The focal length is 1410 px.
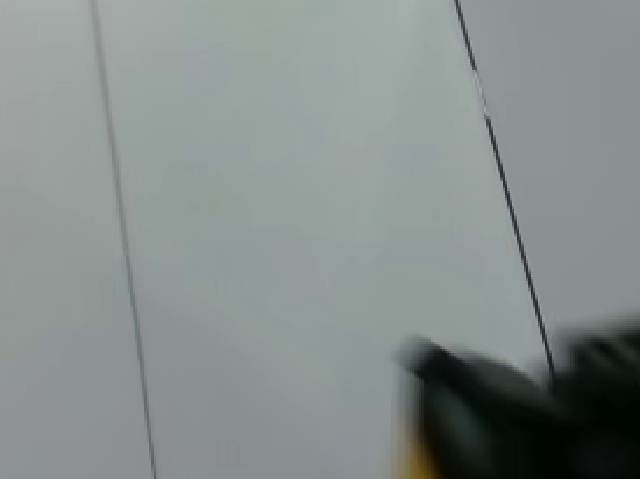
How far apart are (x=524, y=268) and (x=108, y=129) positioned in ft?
1.15

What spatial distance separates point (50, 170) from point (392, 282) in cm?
24.2

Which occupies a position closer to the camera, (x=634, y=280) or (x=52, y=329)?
(x=52, y=329)

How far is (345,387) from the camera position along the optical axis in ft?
2.43

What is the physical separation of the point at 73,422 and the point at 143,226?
12.3cm

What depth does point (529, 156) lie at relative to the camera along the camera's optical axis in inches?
38.31

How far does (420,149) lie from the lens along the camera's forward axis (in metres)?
0.91

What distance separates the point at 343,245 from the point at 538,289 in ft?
0.63

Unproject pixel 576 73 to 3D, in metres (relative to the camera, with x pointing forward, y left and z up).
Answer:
(0.975, -0.175, 0.114)

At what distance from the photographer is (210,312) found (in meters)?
0.69

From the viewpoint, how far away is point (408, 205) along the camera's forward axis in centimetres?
87.0

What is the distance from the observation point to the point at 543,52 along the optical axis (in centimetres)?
99.8

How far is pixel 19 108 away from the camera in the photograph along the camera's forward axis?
2.151ft

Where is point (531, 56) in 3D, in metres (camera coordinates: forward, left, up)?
(1.002, -0.149, 0.129)

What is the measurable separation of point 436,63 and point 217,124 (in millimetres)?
266

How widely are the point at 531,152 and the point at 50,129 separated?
0.41 m

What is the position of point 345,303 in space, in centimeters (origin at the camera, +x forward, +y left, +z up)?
(77.5, -1.4, -3.5)

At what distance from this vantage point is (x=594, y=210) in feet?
3.05

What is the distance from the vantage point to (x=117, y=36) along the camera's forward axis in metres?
0.74
